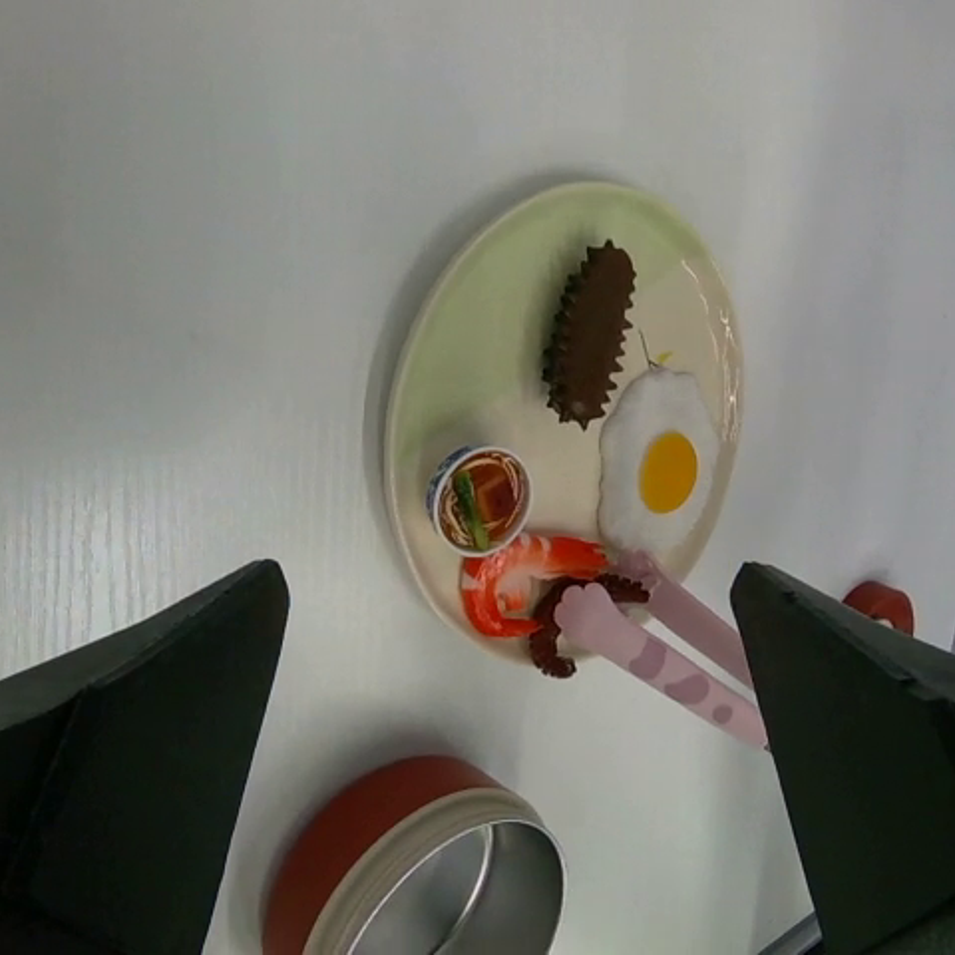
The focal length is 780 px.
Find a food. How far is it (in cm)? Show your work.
Position in the image: (661, 442)
Opposite edges: (654, 552), (663, 369)
Apparent size = √((663 - 654)² + (552 - 369)²) = 183 px
Physical size ≈ 8.9 cm
Depth = focal length · physical size / apparent size = 780 · 8.9 / 183 = 37.9 cm
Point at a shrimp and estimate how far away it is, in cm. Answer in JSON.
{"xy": [492, 581], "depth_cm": 31.4}
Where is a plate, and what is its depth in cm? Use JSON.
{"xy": [466, 386], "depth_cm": 29.7}
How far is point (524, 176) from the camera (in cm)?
30.2
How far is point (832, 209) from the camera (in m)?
0.445
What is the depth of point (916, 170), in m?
0.500
